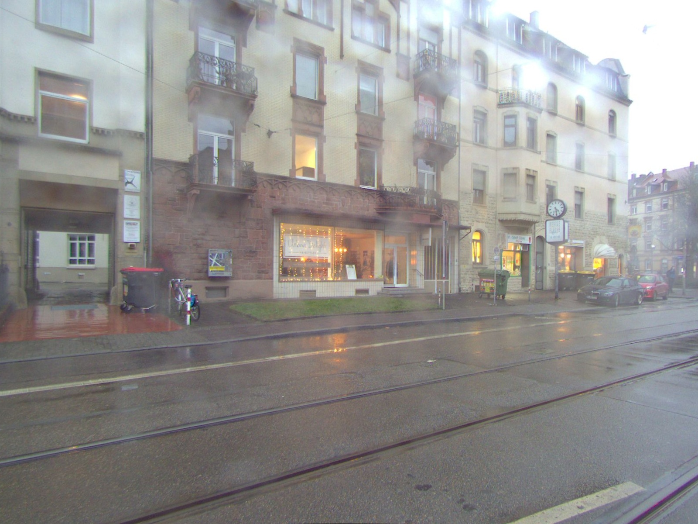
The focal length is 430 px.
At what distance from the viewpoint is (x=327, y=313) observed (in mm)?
12804

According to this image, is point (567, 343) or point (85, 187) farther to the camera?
point (85, 187)

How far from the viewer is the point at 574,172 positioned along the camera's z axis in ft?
106

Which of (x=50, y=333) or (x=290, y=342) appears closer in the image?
(x=50, y=333)

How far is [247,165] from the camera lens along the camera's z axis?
16.6 meters

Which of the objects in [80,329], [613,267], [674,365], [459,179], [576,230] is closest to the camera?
[674,365]

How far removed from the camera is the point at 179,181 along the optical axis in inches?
633

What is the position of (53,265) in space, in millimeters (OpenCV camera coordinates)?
(-23178, 264, 33655)

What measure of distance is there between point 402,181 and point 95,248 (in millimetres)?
25810

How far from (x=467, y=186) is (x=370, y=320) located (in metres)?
15.9

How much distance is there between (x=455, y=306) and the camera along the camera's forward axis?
52.7 feet

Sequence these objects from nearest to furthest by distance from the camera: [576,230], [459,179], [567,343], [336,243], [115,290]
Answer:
1. [567,343]
2. [115,290]
3. [459,179]
4. [336,243]
5. [576,230]

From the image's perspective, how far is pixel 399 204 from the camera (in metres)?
21.4

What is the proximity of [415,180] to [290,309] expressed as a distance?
17.0 m

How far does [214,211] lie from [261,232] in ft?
6.86

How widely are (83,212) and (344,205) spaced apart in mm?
10783

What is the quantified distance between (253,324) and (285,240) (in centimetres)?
783

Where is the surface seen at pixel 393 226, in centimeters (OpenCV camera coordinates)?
(229, -174, 2202)

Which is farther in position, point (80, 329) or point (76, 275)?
point (76, 275)

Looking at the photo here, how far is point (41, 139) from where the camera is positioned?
13.4m

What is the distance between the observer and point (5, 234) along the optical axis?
12975 millimetres

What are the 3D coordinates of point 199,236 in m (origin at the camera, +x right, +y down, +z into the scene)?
(-5.74, -0.95, 16.43)

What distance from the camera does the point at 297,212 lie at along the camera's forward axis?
1881 cm
